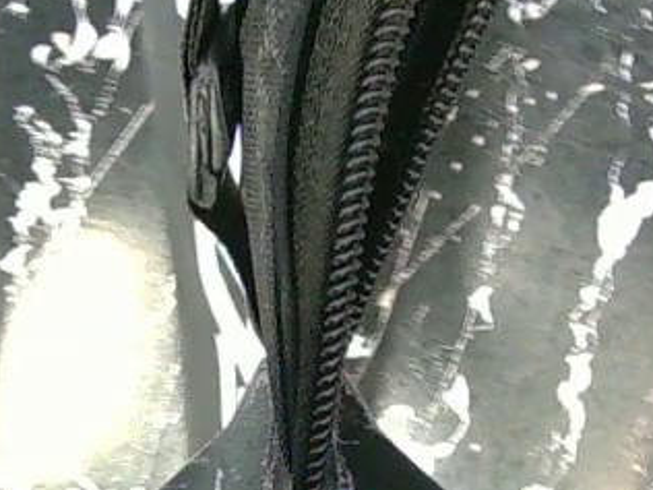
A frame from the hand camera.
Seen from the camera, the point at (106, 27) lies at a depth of 26.4 centimeters.
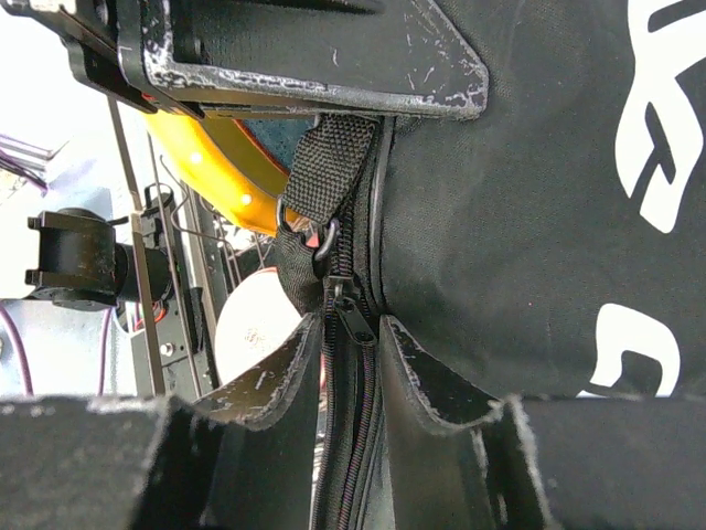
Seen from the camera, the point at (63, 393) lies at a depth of 57.3 centimeters.
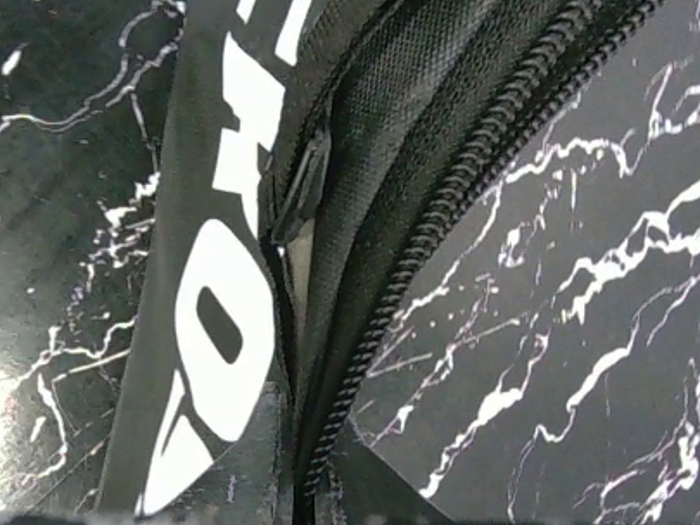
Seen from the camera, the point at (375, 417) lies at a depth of 31.7 centimeters.
